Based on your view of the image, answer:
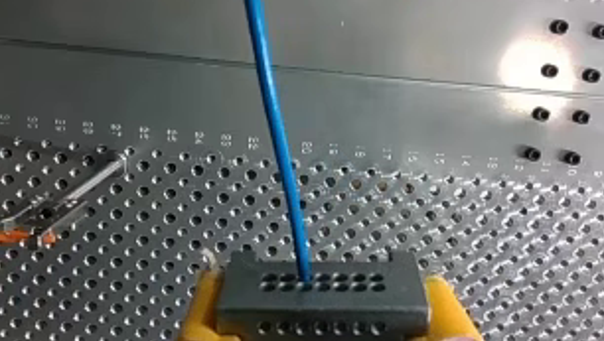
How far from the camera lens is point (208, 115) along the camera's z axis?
17.23 inches

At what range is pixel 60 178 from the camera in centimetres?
45.0

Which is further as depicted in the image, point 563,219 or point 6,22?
point 563,219

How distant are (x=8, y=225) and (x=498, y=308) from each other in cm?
36.1

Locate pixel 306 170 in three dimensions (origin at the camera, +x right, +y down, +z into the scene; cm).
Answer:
(0.4, 0.0, 44.7)

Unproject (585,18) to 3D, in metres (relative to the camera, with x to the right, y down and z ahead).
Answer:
(0.197, -0.105, 0.418)

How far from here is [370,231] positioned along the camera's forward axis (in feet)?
1.505

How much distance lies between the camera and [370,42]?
0.424 m

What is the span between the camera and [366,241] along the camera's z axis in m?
0.461

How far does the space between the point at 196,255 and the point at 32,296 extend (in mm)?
136

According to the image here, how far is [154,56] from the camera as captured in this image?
43.1 centimetres

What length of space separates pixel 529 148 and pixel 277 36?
0.665 feet

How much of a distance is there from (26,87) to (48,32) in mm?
43

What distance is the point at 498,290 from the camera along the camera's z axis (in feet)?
1.544

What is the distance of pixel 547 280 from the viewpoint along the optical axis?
0.467m

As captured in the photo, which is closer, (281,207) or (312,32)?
(312,32)

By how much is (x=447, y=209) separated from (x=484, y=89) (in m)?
0.093

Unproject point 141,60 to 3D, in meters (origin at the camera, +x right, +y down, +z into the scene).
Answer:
(-0.113, -0.078, 0.429)

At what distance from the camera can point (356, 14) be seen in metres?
0.419

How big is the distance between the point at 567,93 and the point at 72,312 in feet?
1.362

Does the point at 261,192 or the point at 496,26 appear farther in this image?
the point at 261,192
